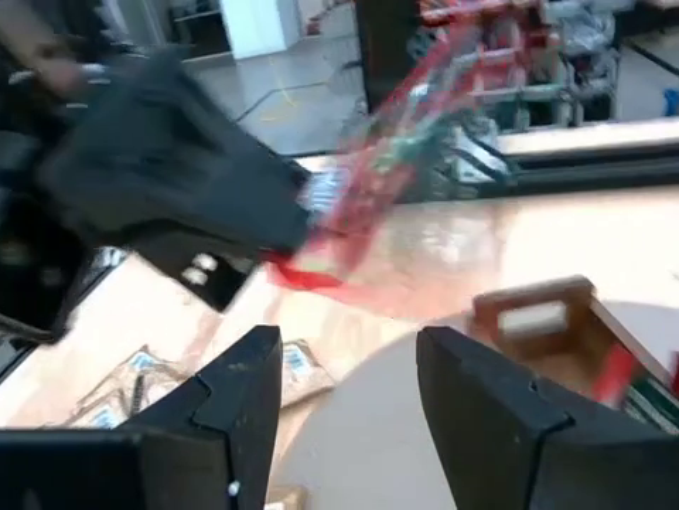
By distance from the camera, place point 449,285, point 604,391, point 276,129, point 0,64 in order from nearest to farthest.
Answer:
1. point 0,64
2. point 604,391
3. point 449,285
4. point 276,129

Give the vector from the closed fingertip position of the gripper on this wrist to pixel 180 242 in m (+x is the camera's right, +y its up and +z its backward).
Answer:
(-0.061, 0.023, -0.055)

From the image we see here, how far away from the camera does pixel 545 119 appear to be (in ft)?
6.530

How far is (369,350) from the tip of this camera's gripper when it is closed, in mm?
245

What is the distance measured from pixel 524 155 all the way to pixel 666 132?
0.543ft

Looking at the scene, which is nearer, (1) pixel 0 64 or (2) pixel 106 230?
(1) pixel 0 64

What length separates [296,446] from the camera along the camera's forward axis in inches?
11.23

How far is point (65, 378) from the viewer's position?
1.223ft

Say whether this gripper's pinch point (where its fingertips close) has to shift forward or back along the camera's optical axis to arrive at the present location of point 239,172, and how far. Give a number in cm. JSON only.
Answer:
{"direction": "forward", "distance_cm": 3.2}

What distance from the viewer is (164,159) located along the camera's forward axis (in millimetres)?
147

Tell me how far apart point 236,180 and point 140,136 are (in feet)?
0.113

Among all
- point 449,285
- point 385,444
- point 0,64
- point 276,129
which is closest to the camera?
point 0,64

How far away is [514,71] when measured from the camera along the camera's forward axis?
1.929 meters

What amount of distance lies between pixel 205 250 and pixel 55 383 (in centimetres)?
30.2

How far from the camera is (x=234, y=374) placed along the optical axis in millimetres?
74

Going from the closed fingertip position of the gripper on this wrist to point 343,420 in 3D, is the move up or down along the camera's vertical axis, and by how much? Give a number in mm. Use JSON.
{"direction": "down", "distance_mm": 89}

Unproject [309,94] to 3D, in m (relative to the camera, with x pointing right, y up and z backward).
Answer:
(-0.263, 1.355, -3.843)

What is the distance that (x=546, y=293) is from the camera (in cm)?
27.6

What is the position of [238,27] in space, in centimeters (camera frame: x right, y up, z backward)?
(-101.3, 226.2, -446.7)

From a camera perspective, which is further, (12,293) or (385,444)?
(385,444)

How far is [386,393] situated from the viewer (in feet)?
1.017

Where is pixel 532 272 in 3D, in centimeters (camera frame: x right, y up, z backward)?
(16.1, -1.5, -39.4)

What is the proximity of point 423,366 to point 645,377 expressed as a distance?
138 millimetres

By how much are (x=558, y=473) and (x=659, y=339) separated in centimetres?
31.3

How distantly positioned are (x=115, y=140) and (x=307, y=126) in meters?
3.140

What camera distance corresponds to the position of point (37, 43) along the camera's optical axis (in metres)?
0.122

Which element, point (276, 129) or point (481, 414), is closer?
point (481, 414)
